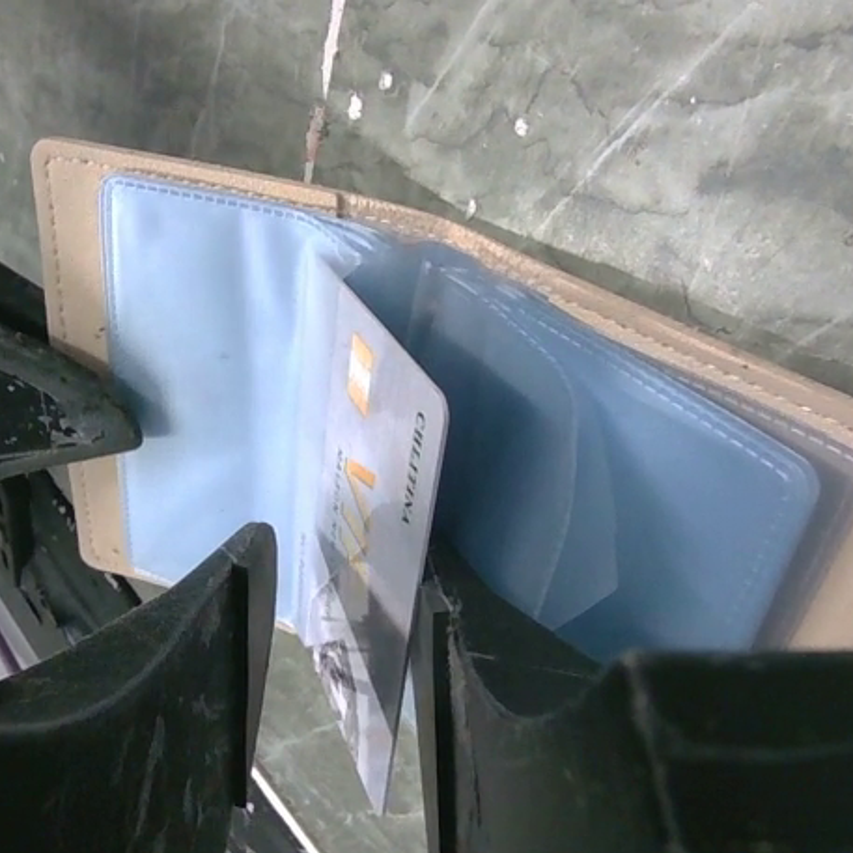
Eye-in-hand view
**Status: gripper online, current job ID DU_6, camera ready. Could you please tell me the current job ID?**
DU_6

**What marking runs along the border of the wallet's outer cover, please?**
A line of stitching

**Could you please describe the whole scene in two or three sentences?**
An open tan wallet or card holder with clear, bluish plastic sleeves lies on a grey-green, stone-like surface. A silvery-white card stands up from the sleeves between dark gripper jaws. More dark gripper parts can be seen at the left edge.

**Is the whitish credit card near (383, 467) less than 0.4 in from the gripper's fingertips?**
nope

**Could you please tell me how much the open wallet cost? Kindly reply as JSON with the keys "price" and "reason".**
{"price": null, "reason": "The price can't be told from the photo."}

